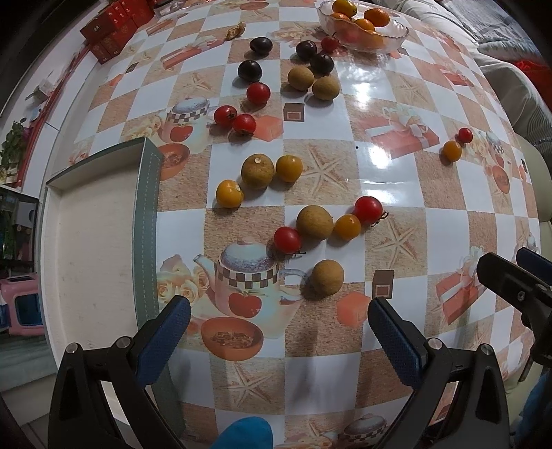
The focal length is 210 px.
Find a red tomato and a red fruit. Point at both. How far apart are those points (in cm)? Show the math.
Red tomato: at (286, 237), depth ≈ 13.7 cm
Red fruit: at (225, 114), depth ≈ 15.7 cm
Gap in the image plane ≈ 11.6 cm
Depth gap = 15.7 - 13.7 = 2.0 cm
Total distance = sqrt(gap in the image plane^2 + depth gap^2) = sqrt(11.6^2 + 2.0^2) = 11.8 cm
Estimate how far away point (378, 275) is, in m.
0.139
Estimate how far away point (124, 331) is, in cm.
14.4
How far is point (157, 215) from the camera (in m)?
0.158
